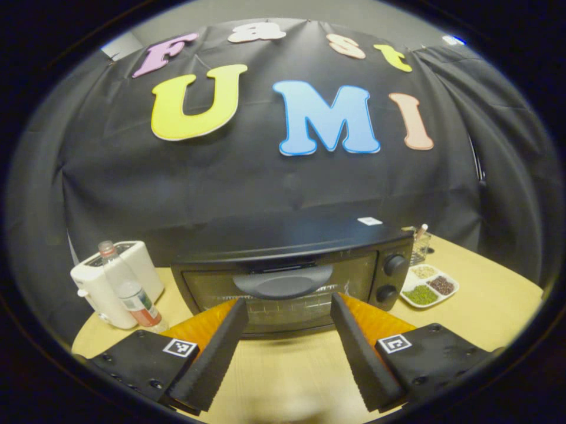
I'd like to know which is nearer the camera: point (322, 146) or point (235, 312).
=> point (235, 312)
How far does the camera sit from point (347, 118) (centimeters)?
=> 54.7 cm
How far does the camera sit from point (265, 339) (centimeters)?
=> 26.0 cm
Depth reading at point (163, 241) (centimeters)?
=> 54.4 cm
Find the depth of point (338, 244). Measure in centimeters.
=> 22.6 cm
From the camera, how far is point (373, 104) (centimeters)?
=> 55.3 cm
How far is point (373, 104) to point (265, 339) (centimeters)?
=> 86.9 cm
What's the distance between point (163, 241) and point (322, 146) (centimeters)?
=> 63.4 cm
